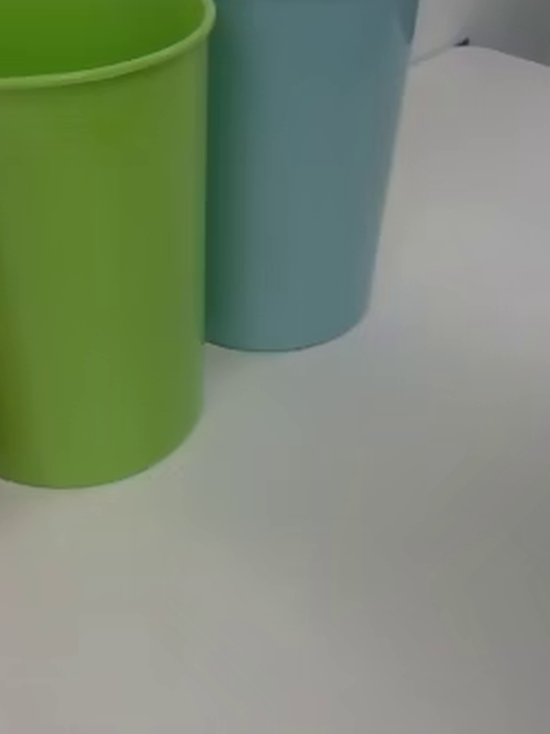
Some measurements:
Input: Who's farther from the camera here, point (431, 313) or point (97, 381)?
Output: point (431, 313)
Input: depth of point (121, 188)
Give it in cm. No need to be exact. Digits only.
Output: 36
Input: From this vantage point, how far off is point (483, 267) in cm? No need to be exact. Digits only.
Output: 65
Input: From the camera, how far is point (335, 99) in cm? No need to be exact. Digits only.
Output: 46
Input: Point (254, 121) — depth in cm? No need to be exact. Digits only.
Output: 46
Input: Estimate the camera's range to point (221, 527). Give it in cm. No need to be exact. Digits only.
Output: 44
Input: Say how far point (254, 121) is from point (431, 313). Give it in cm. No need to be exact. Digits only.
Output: 21
